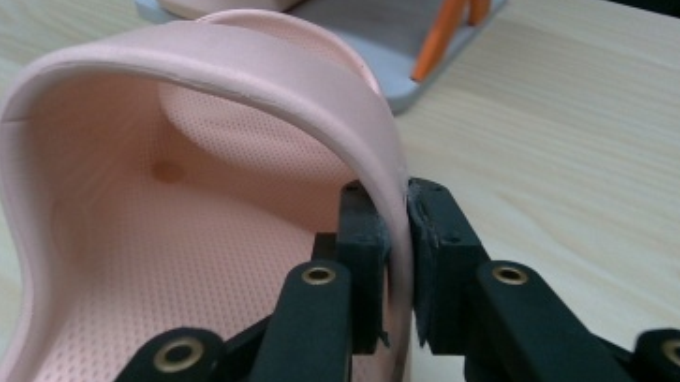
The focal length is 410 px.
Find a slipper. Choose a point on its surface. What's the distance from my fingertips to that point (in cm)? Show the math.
Where the fingertips would meet: pixel (387, 206), depth ≈ 11.2 cm
Slipper: pixel (182, 146), depth ≈ 15.6 cm
Forward = object depth − fingertip depth = 15.6 − 11.2 = 4.4 cm
Right of the fingertips ≈ -7.5 cm
Down from the fingertips ≈ -2.0 cm
Distance = √(forward² + right² + down²) = √(4.4² + (-7.5)² + (-2.0)²) = 8.9 cm
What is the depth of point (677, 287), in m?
0.180
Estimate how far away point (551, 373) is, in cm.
4.8
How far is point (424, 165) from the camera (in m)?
0.223
